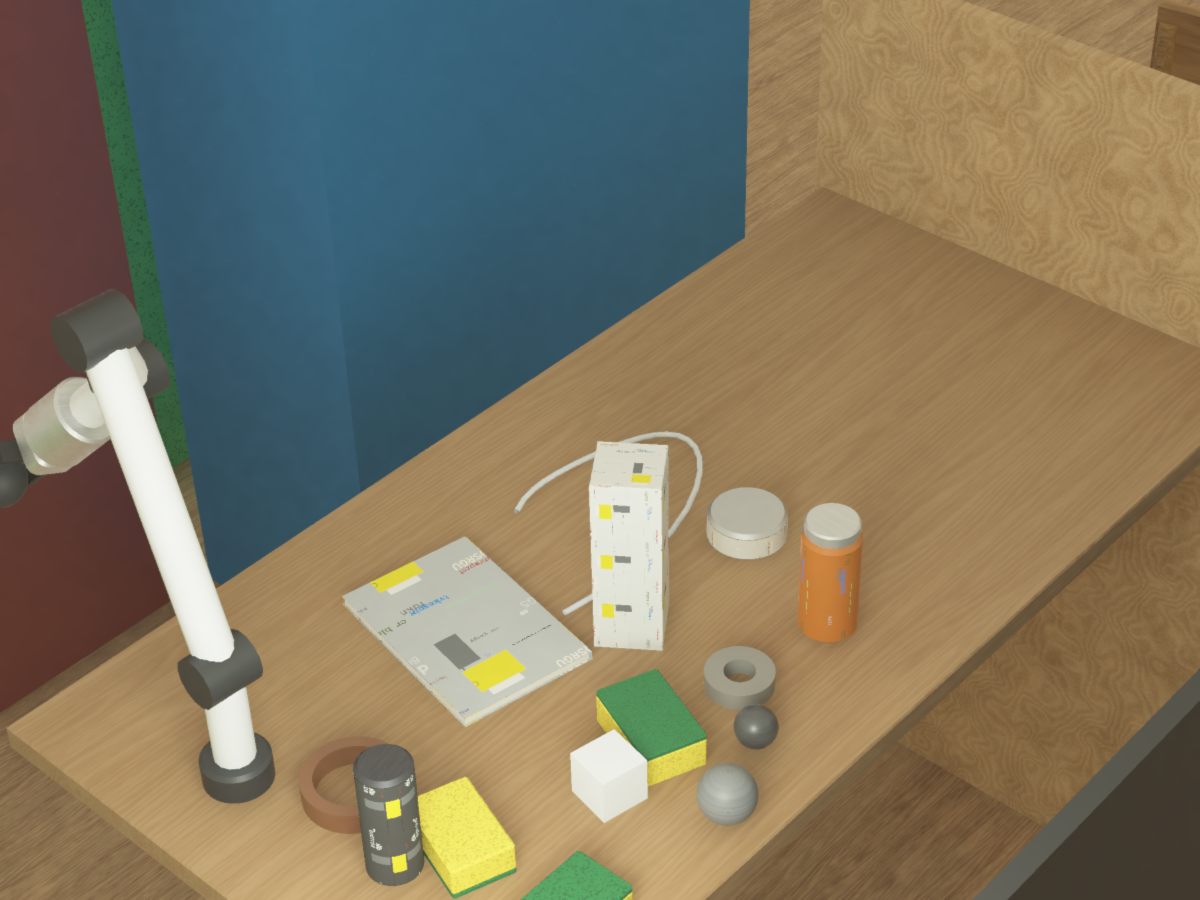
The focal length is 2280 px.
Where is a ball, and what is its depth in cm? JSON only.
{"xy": [756, 726], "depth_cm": 213.5}
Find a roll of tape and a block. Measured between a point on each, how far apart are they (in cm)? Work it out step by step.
Roll of tape: at (742, 665), depth ≈ 223.7 cm
Block: at (609, 775), depth ≈ 207.2 cm
Gap in the image plane ≈ 15.6 cm
Depth gap = 223.7 - 207.2 = 16.5 cm
Straight-line distance = sqrt(gap in the image plane^2 + depth gap^2) = sqrt(15.6^2 + 16.5^2) = 22.7 cm
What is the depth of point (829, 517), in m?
2.211
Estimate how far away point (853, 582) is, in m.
2.229
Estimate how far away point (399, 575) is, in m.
2.352
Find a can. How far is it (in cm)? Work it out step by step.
Position in the image: (389, 814)
Edges: (359, 818), (418, 811)
Span in the image = sqrt((418 - 359)^2 + (818 - 811)^2) = 59 px
True span ≈ 5.1 cm
Depth = focal length * true span / span in the image = 2280 * 5.1 / 59 = 197.1 cm
